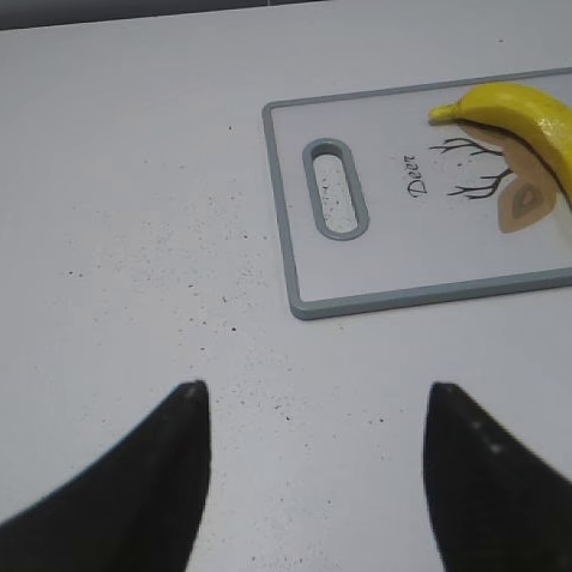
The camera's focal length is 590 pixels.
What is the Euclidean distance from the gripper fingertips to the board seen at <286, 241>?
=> I'd put it at 12.4 in.
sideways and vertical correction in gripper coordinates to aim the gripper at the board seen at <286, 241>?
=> Move the gripper 0.8 in left and 2.3 in down.
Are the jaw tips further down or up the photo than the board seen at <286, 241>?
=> In the photo, the jaw tips appear further down.
